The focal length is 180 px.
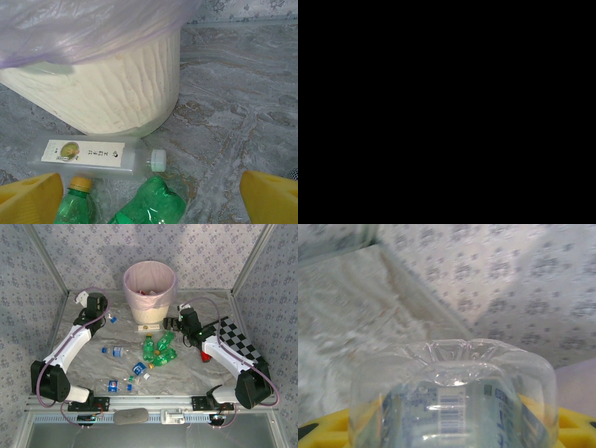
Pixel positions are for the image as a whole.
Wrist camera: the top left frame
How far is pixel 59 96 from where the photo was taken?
169mm

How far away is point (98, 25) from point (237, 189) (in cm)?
25.7

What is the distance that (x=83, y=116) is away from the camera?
20.9 centimetres

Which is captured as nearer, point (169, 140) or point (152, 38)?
point (152, 38)

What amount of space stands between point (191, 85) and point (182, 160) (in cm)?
14.2

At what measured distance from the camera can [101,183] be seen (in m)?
0.286

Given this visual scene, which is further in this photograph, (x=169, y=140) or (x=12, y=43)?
(x=169, y=140)

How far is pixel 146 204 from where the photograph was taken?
20.9 cm

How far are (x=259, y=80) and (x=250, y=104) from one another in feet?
0.186

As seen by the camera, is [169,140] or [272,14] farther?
[272,14]

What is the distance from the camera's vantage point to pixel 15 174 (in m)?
0.324

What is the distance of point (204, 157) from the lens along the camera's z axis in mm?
275

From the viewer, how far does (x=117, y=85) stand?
0.176 metres

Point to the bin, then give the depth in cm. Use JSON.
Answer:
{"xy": [117, 93], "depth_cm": 18.6}

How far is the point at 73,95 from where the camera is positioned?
169 millimetres

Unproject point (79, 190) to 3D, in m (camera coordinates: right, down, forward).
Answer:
(-0.096, 0.106, 0.246)

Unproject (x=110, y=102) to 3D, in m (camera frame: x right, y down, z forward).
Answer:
(-0.042, -0.010, 0.194)

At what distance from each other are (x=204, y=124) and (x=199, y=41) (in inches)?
7.85
